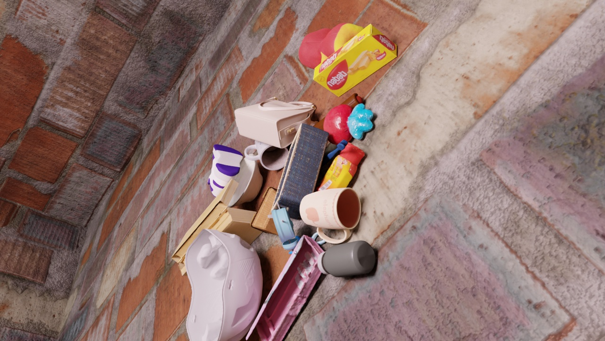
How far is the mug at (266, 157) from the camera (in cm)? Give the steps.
Edge pixels: (244, 151), (286, 161)
Actual size ≈ 12.2 cm
Apparent size = √((286 - 244)² + (161 - 151)²) = 43 px
Focal length ≈ 430 px
Distance from the camera = focal length × actual size / apparent size = 430 × 12.2 / 43 = 122.0 cm
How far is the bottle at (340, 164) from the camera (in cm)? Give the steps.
Edge pixels: (348, 142), (319, 191)
Actual size ≈ 12.2 cm
Apparent size = √((348 - 319)² + (191 - 142)²) = 57 px
Distance from the camera = focal length × actual size / apparent size = 430 × 12.2 / 57 = 92.0 cm
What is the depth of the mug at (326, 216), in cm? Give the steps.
Edge pixels: (299, 211), (361, 211)
Actual size ≈ 12.4 cm
Apparent size = 361 - 299 = 62 px
Distance from the camera = focal length × actual size / apparent size = 430 × 12.4 / 62 = 86.0 cm
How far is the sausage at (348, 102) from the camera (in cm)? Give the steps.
Edge pixels: (315, 127), (360, 96)
Actual size ≈ 13.3 cm
Apparent size = √((360 - 315)² + (127 - 96)²) = 55 px
Distance from the camera = focal length × actual size / apparent size = 430 × 13.3 / 55 = 104.0 cm
